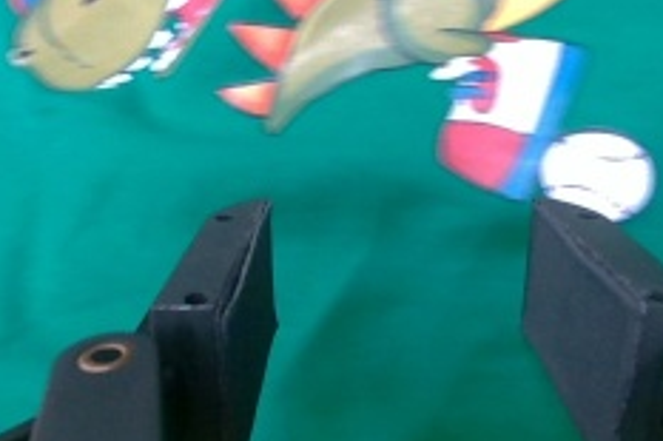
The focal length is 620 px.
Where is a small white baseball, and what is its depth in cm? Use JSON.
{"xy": [598, 174], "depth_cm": 10.1}
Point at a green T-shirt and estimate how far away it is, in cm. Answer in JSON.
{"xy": [348, 428], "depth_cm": 10.1}
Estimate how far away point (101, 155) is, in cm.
15.3
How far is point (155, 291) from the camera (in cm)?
12.6
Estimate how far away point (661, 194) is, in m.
0.100
